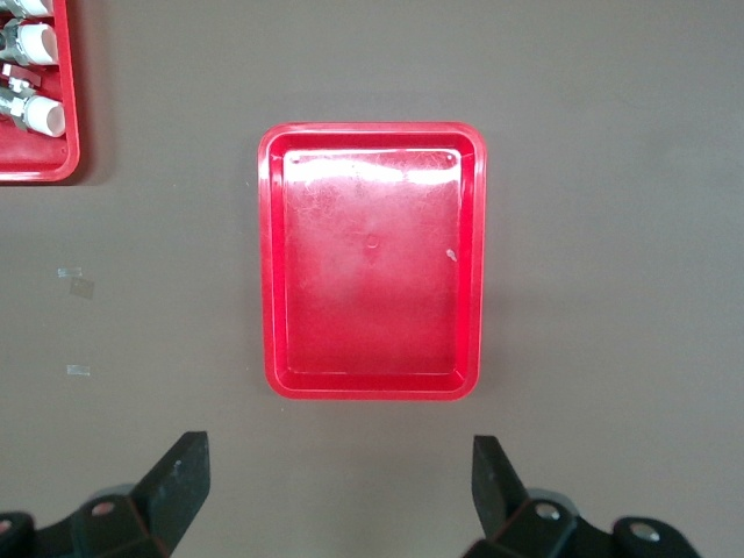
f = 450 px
<question>I need to center on the tray near 373,215. Shift left or right?</question>
<answer>right</answer>
<question>How much further along its pointing direction must the tool tip go to reach the level of the tray near 373,215 (cm)?</question>
<answer>40.6 cm</answer>
<question>Determine, in the wrist camera frame, whether the TCP must shift up or down to point straight at the tray near 373,215.</question>
<answer>up</answer>
